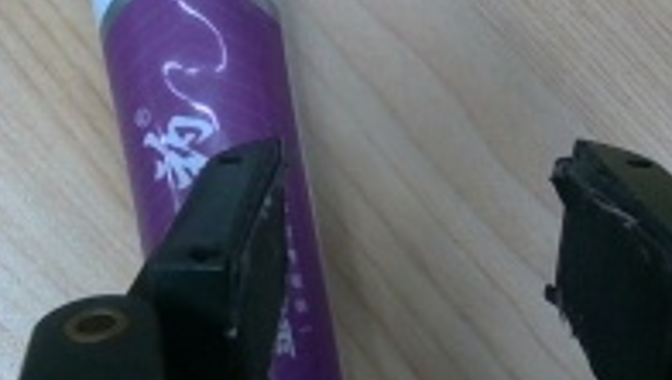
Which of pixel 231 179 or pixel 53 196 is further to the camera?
pixel 53 196

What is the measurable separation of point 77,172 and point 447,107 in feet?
0.256

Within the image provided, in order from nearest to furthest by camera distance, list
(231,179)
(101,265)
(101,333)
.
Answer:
1. (101,333)
2. (231,179)
3. (101,265)

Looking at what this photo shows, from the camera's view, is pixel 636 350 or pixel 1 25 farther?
pixel 1 25

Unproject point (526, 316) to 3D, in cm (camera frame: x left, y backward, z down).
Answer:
(-4.0, -15.5, 2.6)

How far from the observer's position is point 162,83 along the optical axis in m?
0.134

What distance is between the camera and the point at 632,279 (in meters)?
0.081

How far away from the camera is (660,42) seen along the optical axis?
16.6 centimetres

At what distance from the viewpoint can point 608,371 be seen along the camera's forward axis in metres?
0.087

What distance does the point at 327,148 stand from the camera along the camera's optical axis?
0.157 metres

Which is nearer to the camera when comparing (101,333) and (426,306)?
(101,333)

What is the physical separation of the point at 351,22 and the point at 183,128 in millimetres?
49

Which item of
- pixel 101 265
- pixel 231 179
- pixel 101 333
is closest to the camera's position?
pixel 101 333

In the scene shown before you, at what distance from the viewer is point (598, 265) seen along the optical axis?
8.9cm

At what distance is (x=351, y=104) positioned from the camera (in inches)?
6.24

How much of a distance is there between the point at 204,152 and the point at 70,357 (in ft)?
0.225

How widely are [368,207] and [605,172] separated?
0.070 m

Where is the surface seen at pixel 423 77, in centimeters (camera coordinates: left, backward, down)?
(-1.9, -16.1, -2.5)

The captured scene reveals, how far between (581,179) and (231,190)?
44mm

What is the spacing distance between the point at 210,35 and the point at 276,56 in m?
0.013

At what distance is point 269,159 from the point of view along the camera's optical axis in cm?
9.7

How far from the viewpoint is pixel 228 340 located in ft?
0.244

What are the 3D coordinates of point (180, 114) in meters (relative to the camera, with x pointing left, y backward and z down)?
(0.027, -0.132, -0.013)
